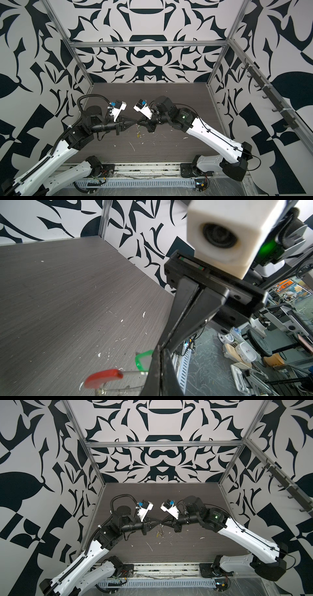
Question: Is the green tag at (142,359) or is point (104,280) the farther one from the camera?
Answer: Point (104,280).

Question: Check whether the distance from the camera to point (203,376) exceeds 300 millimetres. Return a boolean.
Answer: True

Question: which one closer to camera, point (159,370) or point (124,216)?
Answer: Point (159,370).

